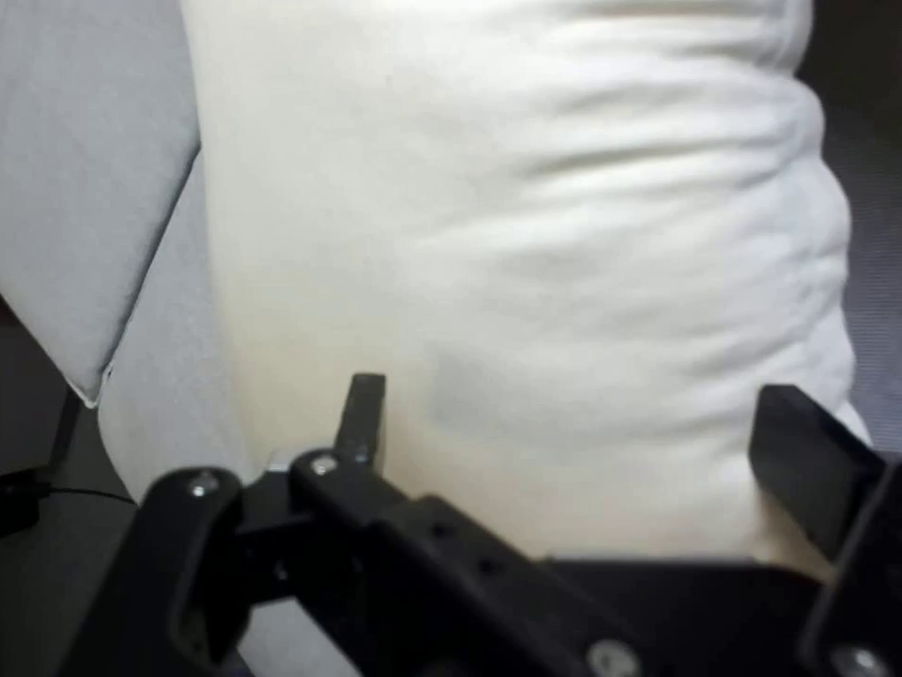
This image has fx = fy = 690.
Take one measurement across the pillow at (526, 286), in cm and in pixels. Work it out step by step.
Real size ≈ 18.3 cm
Edge pixels: (216, 286), (842, 286)
Size in the image = 842 - 216 = 626 px
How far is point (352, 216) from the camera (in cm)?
18.7
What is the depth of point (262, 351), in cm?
22.4
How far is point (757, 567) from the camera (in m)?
0.10
